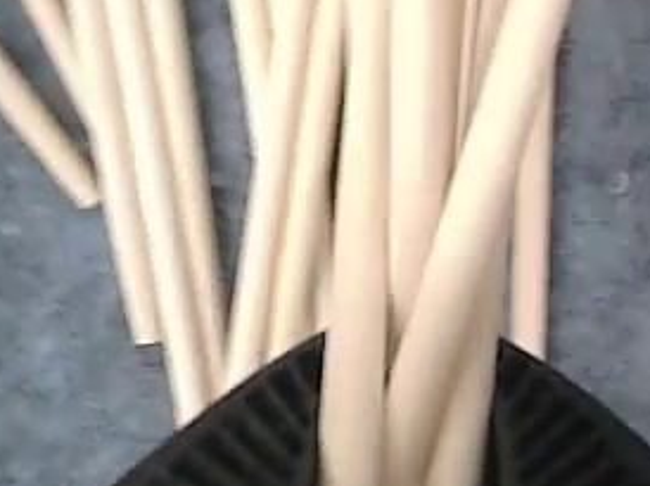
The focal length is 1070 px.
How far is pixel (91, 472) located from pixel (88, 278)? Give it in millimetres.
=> Around 39 millimeters.
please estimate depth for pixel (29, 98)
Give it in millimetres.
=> Maybe 185 millimeters.
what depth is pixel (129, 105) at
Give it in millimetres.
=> 179 millimeters from the camera.
